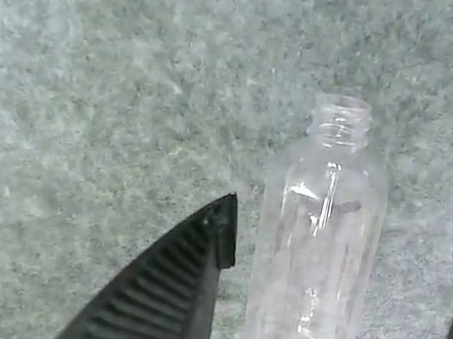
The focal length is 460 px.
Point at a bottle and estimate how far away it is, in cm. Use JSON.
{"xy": [323, 208], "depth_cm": 18.1}
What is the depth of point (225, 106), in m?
0.17
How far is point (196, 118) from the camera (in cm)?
16.7
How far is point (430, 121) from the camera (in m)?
0.17
